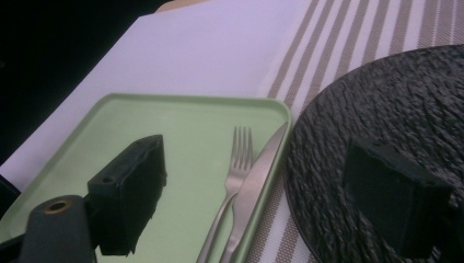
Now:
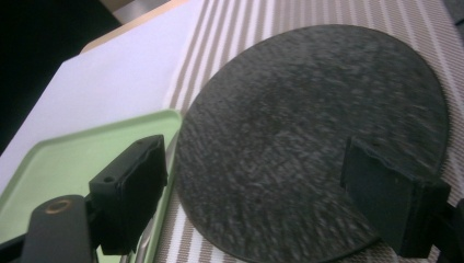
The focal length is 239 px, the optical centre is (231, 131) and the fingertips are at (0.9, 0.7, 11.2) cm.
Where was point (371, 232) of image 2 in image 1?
out of view
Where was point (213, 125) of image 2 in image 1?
[336, 135]
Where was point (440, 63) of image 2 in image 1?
out of view
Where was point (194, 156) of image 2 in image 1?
[310, 166]
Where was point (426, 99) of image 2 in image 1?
out of view
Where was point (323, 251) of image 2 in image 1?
out of view
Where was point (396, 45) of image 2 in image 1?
out of view
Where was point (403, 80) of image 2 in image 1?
out of view
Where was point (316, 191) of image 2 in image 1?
out of view
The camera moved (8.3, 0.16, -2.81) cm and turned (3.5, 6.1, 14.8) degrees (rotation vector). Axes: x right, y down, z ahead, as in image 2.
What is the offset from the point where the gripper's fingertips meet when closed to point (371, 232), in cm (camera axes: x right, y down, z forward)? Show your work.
Match in image 1: out of view, so can't triangulate
Depth by eye ≈ 12.5 cm
Right of the camera = (x - centre x) * depth / focal length = (371 - 231) * 12.5 / 239 = 7.3 cm
Down from the camera = (y - centre y) * depth / focal length = (232 - 131) * 12.5 / 239 = 5.3 cm
Offset = (right, down, depth) - fingertips = (7.3, 5.3, 12.5) - (0.9, 0.7, 11.2) = (6.4, 4.6, 1.3) cm
Between the fingers? no
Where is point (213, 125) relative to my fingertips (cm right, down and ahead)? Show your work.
Match in image 1: (336, 135)
Lens distortion: small
With the camera's turn undone = (336, 135) rotated by (-3.5, -6.1, -14.8) degrees = (307, 126)
Parallax in x = 307 - 213 = 94 px
Pixels from centre = 307 - 231 = 76 px
Depth = (focal length * move right - pixels from centre * move ahead) / parallax = (239 * 8.3 - 76 * (-2.81)) / 94 = (1983.7 - (-213.56)) / 94 = 2197.26 / 94 = 23.4 cm
Right of the camera = (x - centre x) * depth / focal length = (213 - 231) * 23.4 / 239 = -1.8 cm
Down from the camera = (y - centre y) * depth / focal length = (125 - 131) * 23.4 / 239 = -0.6 cm
Offset = (right, down, depth) - fingertips = (-1.8, -0.6, 23.4) - (0.9, 0.7, 11.2) = (-2.7, -1.3, 12.2) cm
Between the fingers? no
